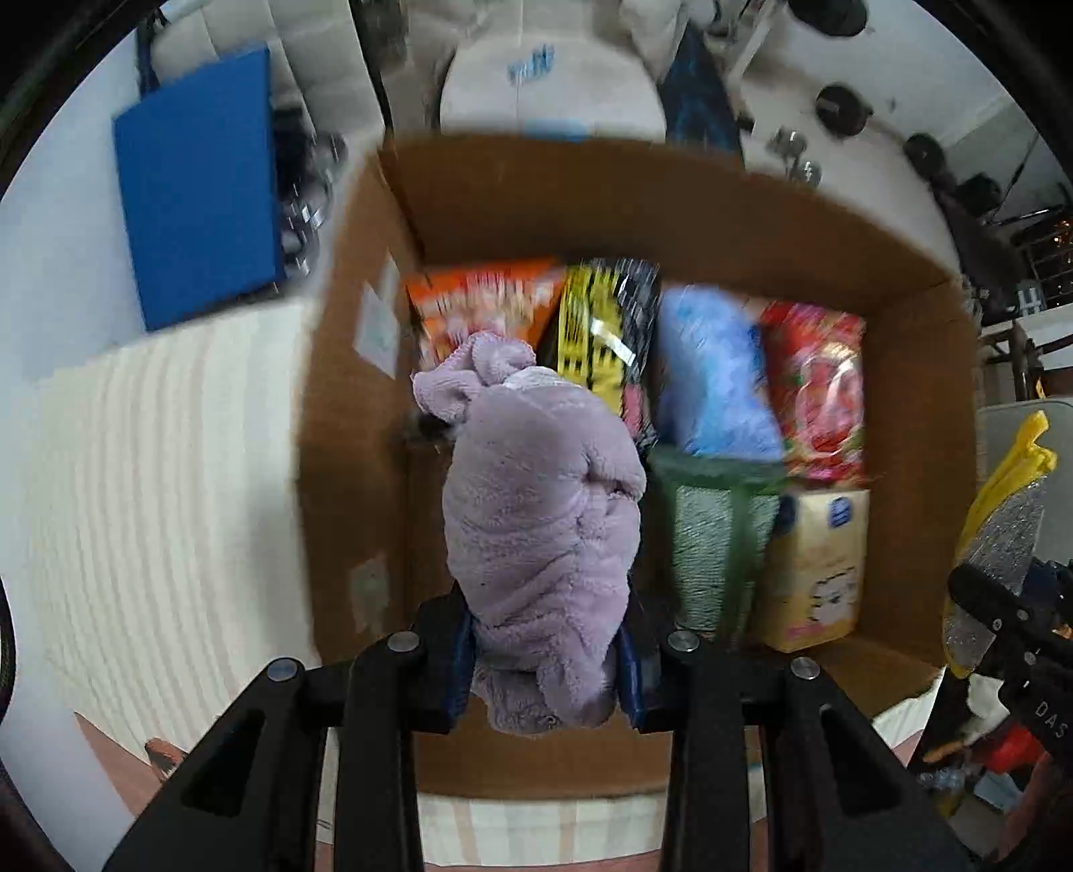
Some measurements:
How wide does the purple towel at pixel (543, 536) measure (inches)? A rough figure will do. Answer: Looks like 2 in.
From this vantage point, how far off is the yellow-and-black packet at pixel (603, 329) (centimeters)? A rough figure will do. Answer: That's 19 cm.
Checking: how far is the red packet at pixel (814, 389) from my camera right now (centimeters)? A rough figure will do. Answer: Roughly 20 cm.
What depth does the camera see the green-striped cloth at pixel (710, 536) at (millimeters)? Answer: The camera is 175 mm from the green-striped cloth at pixel (710, 536).
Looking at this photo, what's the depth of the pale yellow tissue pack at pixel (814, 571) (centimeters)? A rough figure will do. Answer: About 18 cm.
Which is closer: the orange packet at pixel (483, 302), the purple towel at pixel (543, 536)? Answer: Pretty sure it's the purple towel.
